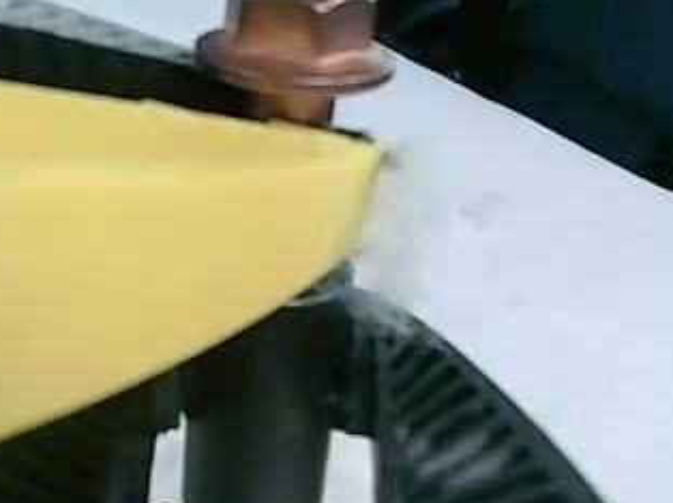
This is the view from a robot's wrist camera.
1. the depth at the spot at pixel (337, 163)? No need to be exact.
~9 cm
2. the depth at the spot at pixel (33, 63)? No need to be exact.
~9 cm
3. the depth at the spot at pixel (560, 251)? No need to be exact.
~37 cm
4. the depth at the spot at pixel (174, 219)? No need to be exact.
~7 cm
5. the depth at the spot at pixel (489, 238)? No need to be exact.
~36 cm
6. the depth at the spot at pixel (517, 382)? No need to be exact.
~31 cm
